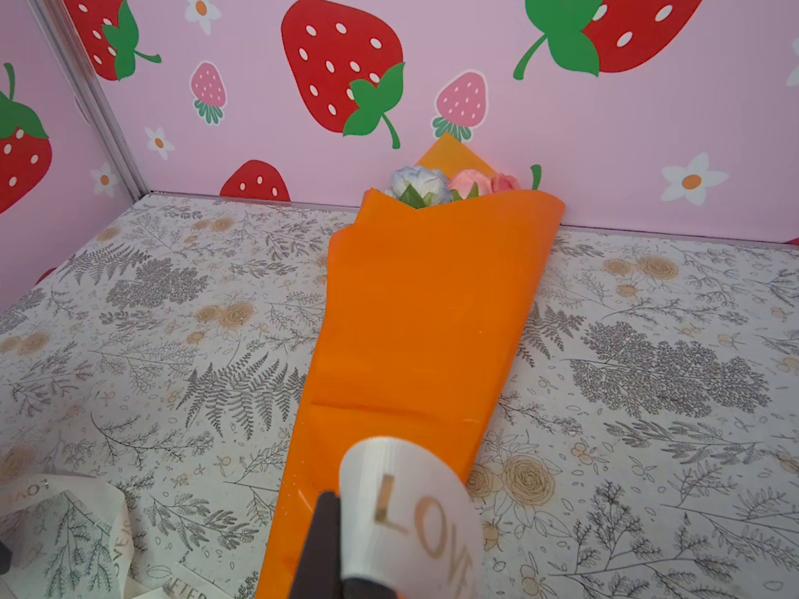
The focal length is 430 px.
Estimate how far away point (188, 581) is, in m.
0.34
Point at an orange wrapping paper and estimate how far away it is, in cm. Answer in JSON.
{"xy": [437, 272], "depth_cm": 48.1}
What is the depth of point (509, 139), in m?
0.57
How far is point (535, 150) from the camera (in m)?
0.57
